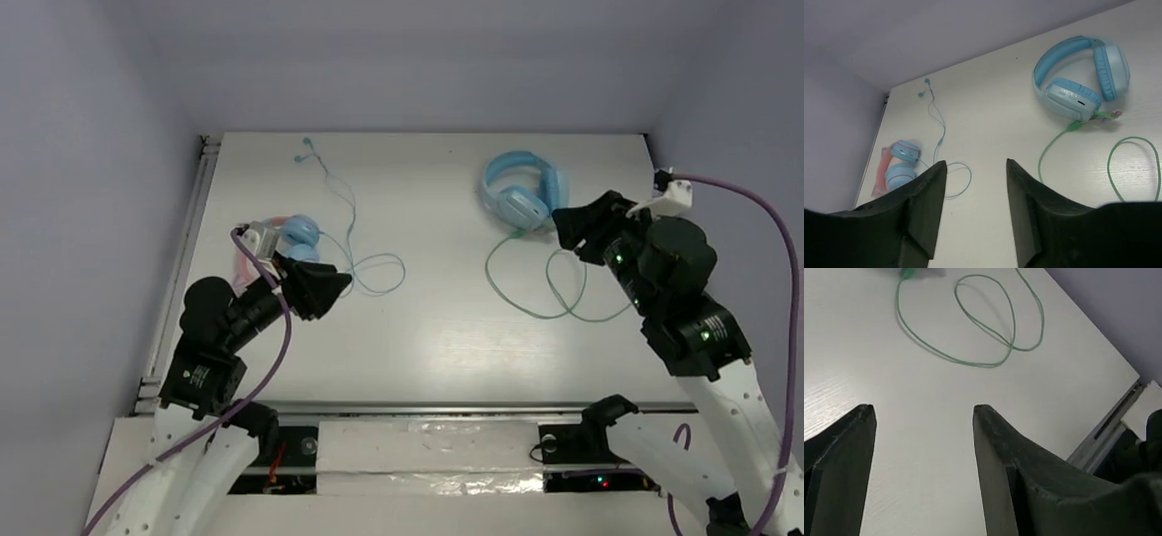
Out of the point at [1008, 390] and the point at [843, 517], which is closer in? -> Between the point at [843, 517] and the point at [1008, 390], the nearer to the camera turns out to be the point at [843, 517].
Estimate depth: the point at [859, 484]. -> The distance between the lens and the point at [859, 484] is 12.4 cm.
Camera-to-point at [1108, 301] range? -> The point at [1108, 301] has a depth from the camera of 83.1 cm.
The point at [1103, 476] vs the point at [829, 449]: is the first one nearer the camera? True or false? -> False
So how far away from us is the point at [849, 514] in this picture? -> Seen from the camera, the point at [849, 514] lies at a depth of 11.0 cm.
